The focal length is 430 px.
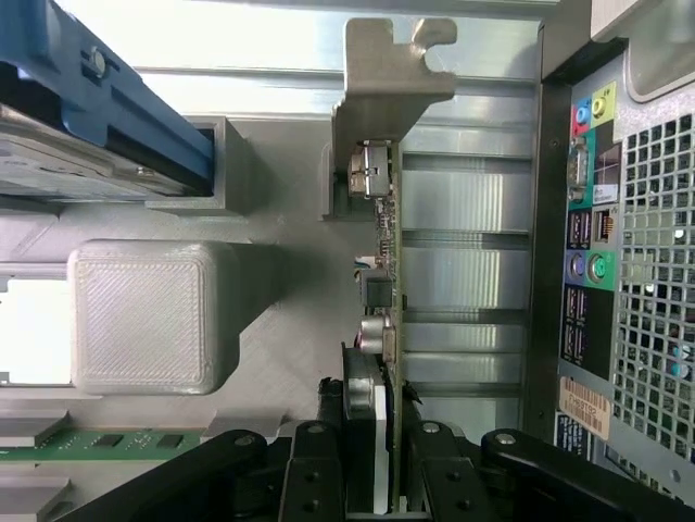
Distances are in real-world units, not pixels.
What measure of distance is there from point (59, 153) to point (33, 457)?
0.524 ft

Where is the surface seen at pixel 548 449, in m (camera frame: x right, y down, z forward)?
(0.046, 0.042, 0.097)

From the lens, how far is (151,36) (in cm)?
21.6

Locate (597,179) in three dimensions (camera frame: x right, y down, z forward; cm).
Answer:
(10.8, -3.7, 18.2)

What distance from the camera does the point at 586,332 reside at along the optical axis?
18.9cm

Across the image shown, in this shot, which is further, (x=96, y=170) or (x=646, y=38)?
(x=646, y=38)

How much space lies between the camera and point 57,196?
7.38 inches

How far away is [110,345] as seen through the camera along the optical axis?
0.076 m

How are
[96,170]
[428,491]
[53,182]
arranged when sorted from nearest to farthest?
[428,491] < [96,170] < [53,182]

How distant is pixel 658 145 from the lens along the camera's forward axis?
150 millimetres

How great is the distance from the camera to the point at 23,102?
0.247 ft

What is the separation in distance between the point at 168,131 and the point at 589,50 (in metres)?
0.166

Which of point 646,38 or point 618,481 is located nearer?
point 618,481

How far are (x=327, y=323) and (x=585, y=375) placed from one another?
0.122 m

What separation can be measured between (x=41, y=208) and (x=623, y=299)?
0.851 ft

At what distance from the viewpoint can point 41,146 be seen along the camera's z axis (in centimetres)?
9.5

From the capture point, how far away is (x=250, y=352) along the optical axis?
21.8cm

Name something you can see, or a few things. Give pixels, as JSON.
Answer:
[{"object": "gpu", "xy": [388, 218]}]
